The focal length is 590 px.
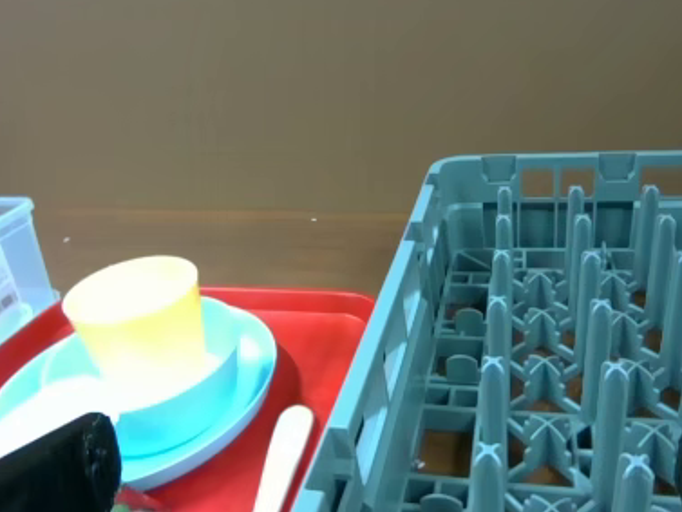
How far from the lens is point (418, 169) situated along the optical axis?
647 mm

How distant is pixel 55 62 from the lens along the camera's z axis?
710 millimetres

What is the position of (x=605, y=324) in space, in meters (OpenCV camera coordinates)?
(0.146, 0.038, 0.313)

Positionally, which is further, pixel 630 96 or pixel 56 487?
pixel 630 96

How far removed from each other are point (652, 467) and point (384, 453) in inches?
5.52

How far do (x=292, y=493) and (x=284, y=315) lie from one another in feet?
0.578

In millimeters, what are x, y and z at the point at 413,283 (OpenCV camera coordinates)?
(44, 16, 347)

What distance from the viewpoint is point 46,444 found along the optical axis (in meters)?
0.084

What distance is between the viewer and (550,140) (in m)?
0.592

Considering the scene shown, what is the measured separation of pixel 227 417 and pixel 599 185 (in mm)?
336

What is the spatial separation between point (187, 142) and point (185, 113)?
0.115ft

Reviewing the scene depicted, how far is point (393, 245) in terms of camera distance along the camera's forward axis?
59.1 centimetres

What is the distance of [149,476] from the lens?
12.86 inches

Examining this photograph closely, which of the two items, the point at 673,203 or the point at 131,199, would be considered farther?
the point at 131,199

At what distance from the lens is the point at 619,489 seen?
0.218 meters

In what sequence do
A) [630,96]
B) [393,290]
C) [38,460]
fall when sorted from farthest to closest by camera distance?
[630,96] → [393,290] → [38,460]

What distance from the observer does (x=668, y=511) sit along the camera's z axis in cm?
25.0

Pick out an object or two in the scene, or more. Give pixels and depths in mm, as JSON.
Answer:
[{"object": "yellow cup", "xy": [134, 312], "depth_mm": 354}, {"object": "spoon", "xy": [284, 445], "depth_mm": 353}]
